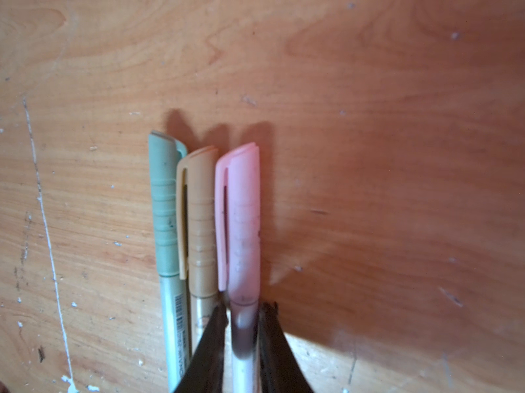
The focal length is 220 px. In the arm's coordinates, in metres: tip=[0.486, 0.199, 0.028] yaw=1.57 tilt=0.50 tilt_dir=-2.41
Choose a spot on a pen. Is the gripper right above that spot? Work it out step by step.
Pen: pixel (237, 174)
Spot straight below the gripper: (240, 315)
Gap right in the image ≈ 0.002 m
Gap up in the image ≈ 0.057 m
Image right, in the arm's axes = (cos(yaw), sin(yaw)) = (cos(1.57), sin(1.57)) = (0.001, 1.000)
Image up, in the arm's axes = (-sin(yaw), cos(yaw)) = (-1.000, 0.001)
Move = gap right * image right + gap up * image up = 0.002 * (0.001, 1.000) + 0.057 * (-1.000, 0.001) = (-0.057, 0.002) m
Goal = tip + move = (0.486, 0.199) + (-0.057, 0.002) = (0.429, 0.201) m
Length of the move = sqrt((-0.057)^2 + 0.002^2) = 0.057 m
Lined up (within 0.02 m)? 0.057 >= 0.02, so no
